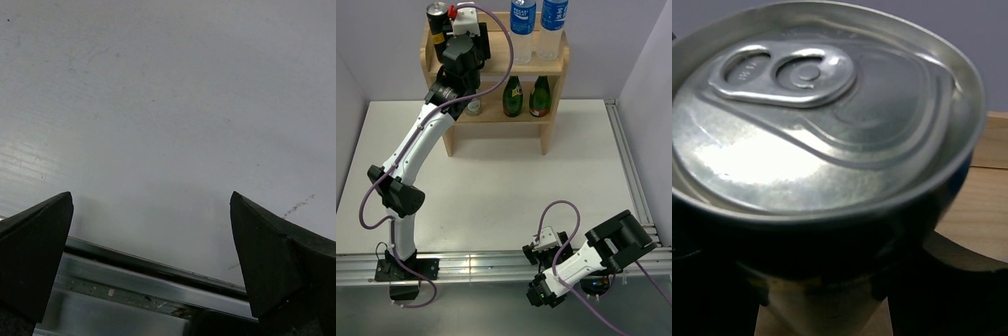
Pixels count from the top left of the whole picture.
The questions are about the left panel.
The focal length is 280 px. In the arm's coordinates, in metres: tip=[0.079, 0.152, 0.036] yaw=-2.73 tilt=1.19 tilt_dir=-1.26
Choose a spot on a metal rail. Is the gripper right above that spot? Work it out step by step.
Metal rail: pixel (141, 269)
Where the gripper would land: (138, 209)
Error right in the picture ≈ 0.002 m
Error up in the picture ≈ -0.038 m
Picture right, in the arm's axes = (cos(yaw), sin(yaw)) = (cos(-2.73), sin(-2.73)) = (-0.916, -0.400)
Picture up, in the arm's axes = (-sin(yaw), cos(yaw)) = (0.400, -0.916)
Move = error right × picture right + error up × picture up = 0.002 × (-0.916, -0.400) + (-0.038) × (0.400, -0.916) = (-0.017, 0.034) m
New position = tip + move = (0.079, 0.152) + (-0.017, 0.034) = (0.062, 0.186) m
Distance to move = √((-0.017)² + 0.034²) = 0.038 m
Lined up (within 0.02 m)? 0.038 ≥ 0.02, so no
